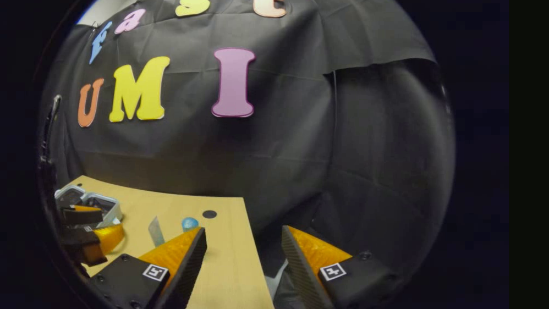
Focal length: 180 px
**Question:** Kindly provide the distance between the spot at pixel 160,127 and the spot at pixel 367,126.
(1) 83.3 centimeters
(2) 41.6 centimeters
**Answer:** 1

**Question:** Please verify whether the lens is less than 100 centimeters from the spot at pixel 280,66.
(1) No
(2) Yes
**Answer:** 2

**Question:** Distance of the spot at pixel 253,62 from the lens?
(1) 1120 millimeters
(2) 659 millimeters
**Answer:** 2

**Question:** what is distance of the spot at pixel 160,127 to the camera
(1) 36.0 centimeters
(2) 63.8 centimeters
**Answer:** 2

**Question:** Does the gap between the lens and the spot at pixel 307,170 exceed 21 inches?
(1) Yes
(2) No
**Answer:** 1

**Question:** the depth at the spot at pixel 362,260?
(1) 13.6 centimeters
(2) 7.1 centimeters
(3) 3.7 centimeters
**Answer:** 2

